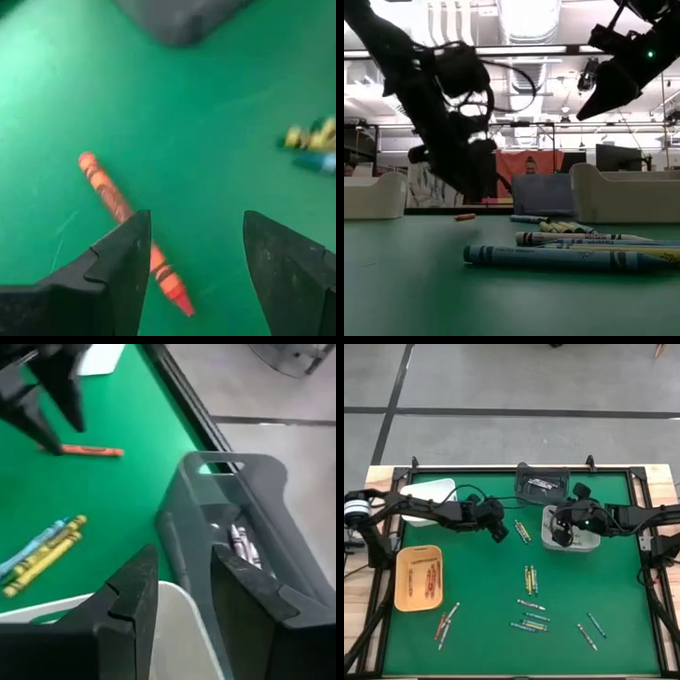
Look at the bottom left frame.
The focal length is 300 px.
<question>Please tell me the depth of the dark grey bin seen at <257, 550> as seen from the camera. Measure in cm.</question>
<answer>around 35.0 centimetres</answer>
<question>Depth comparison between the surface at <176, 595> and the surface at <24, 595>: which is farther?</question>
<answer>the surface at <24, 595></answer>
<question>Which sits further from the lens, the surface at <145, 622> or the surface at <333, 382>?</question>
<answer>the surface at <333, 382></answer>
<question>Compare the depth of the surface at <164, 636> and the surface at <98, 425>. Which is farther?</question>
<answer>the surface at <98, 425></answer>
